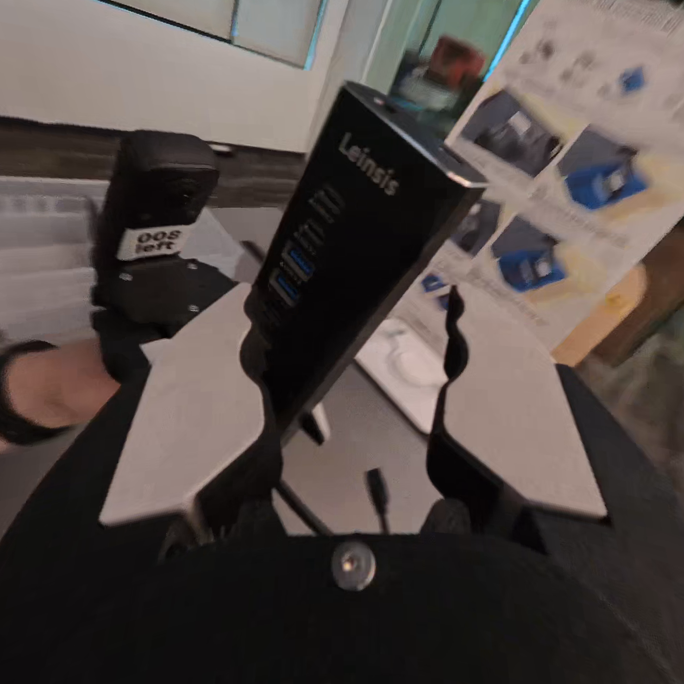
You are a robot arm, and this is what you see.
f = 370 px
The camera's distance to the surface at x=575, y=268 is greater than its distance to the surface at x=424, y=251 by 30.4 cm.
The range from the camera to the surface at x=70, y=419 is 25.6 cm.
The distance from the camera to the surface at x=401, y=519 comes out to 46.1 cm.
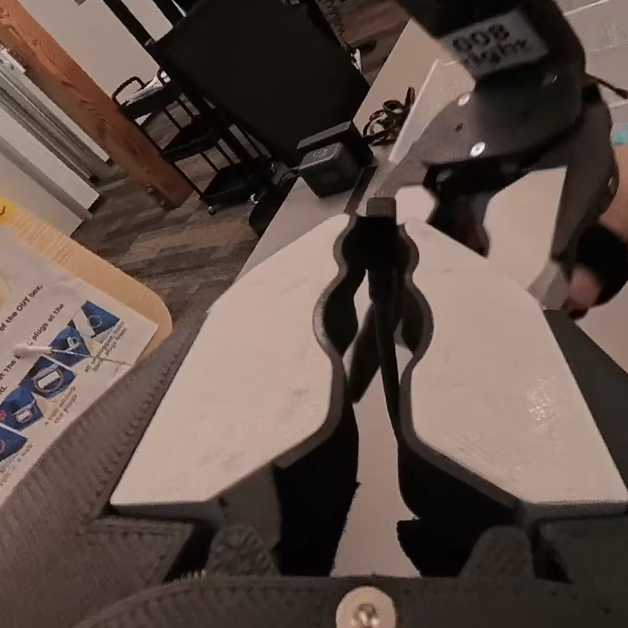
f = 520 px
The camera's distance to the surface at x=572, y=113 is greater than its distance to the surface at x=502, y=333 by 8.4 cm.
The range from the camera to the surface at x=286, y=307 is 9.7 cm.
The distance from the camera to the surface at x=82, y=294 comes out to 49.1 cm.
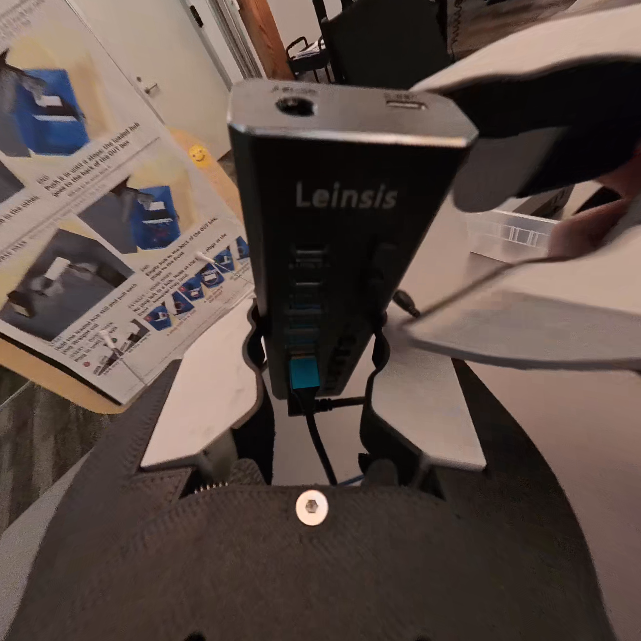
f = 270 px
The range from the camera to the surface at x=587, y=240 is 10.5 cm.
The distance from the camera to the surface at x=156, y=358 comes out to 36.3 cm.
